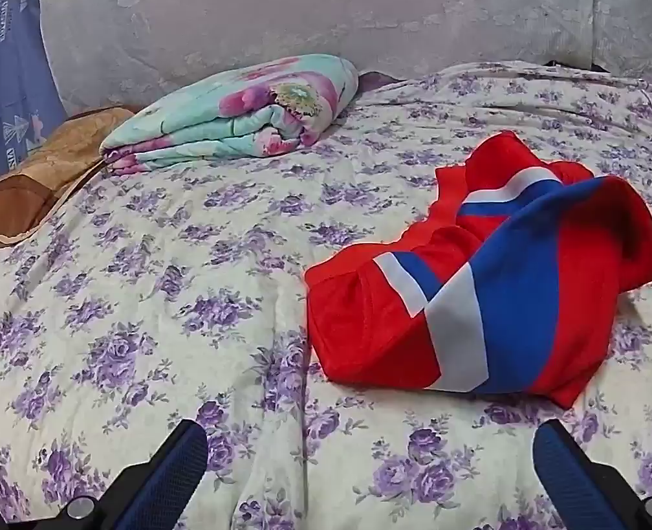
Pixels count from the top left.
Q: Which one's further back, point <152, 196> or point <343, 114>?
A: point <343, 114>
Q: Depth order question: does point <308, 182> come after the bedspread at <145, 290> going away from the camera?
A: yes
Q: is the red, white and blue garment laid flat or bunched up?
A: bunched up
Q: Depth of the folded blanket at <237, 112> from the viewer in cm?
A: Roughly 61.7 cm from the viewpoint.
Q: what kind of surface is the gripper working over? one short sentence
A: It's over what looks like a bed covered with a white sheet printed with purple flowers.
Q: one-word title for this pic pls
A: Laundry
Q: Taking 30 cm as the threshold, is the point at <493, 278> beyond it from the camera?
A: no
